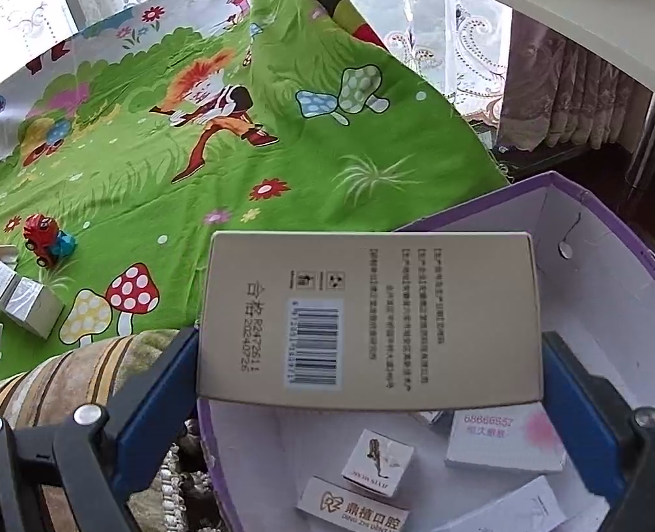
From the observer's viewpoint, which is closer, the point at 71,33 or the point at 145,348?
the point at 145,348

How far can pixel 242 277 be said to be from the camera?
113mm

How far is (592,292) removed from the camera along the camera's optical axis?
0.948 feet

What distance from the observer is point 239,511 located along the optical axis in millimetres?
197

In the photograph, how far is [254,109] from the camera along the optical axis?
437 mm

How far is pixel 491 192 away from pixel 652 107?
20.29 inches

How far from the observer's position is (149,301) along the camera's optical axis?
0.298 meters

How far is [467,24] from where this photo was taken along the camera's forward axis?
30.62 inches

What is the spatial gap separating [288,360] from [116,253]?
0.993 ft

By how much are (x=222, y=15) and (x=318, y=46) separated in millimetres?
278

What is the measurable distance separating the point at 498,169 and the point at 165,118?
16.36 inches

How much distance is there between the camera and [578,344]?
0.988ft

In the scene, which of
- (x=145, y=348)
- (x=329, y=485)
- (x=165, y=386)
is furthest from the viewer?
(x=329, y=485)

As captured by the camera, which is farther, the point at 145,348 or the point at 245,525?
the point at 145,348

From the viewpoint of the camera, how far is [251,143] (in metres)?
0.389

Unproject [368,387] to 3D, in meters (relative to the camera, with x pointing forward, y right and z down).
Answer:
(0.099, 0.010, 0.031)

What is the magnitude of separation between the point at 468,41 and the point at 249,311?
3.151ft

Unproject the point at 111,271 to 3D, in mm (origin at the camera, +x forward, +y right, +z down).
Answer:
(327, -197, 10)

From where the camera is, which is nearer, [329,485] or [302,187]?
[329,485]

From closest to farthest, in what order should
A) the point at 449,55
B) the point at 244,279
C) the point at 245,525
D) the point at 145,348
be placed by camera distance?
the point at 244,279
the point at 245,525
the point at 145,348
the point at 449,55

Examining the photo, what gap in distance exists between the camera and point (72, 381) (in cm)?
19.7

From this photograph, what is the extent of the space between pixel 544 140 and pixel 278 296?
1119 millimetres

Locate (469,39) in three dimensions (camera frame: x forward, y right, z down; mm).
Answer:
(810, 336, -542)
